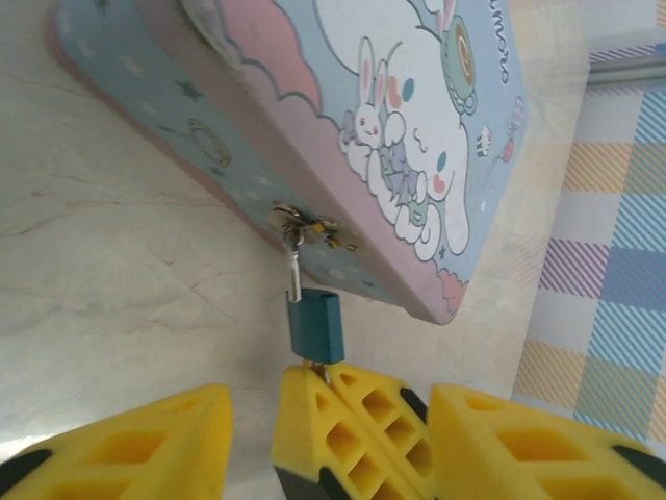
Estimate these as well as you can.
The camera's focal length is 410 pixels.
Weighing the spot at pixel column 572, row 378 against the spot at pixel column 123, row 142 for camera distance, the nearer is the spot at pixel column 123, row 142.
In this image, the depth of the key located at column 315, row 326 is roughly 144 mm.
The camera sees the spot at pixel column 203, row 368 at a depth of 176 mm.
Measured from the camera, the spot at pixel column 332, row 358 is 143 mm away.
As the crow flies, the spot at pixel column 203, row 368 to the key located at column 315, row 326 is 64 mm.
The spot at pixel column 572, row 378 and the spot at pixel column 332, row 358 are 629 mm apart.
